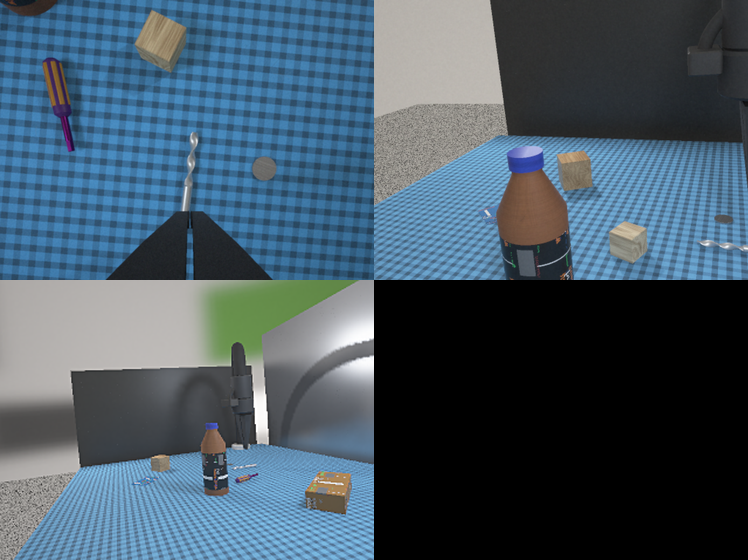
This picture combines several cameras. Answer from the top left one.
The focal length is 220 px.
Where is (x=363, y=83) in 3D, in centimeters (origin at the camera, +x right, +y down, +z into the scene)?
(17.2, -5.5, 21.0)

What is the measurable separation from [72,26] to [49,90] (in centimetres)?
6.7

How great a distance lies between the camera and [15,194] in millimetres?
205

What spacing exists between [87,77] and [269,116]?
0.18 m

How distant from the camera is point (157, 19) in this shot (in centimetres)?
17.4

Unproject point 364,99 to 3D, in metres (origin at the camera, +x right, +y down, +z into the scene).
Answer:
(0.174, -0.040, 0.211)

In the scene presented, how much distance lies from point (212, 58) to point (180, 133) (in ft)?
0.26

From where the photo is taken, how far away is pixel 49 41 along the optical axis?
20.4 cm

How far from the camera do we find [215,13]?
20.6 centimetres

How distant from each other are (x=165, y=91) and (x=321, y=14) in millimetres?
168

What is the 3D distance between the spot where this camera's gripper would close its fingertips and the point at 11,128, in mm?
188

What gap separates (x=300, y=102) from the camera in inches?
8.24

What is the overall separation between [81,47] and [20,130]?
3.87 inches

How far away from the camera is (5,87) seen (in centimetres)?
20.3

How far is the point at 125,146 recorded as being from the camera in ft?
0.68

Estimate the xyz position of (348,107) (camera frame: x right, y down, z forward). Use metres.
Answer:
(0.157, -0.032, 0.210)

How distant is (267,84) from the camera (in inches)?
8.21

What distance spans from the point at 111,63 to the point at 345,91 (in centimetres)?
22.7

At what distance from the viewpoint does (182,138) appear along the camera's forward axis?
0.681 feet

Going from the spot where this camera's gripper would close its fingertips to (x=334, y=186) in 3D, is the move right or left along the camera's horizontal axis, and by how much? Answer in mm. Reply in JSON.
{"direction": "right", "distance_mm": 142}

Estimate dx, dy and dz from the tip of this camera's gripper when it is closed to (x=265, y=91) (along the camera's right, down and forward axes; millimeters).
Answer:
(74, -97, 63)
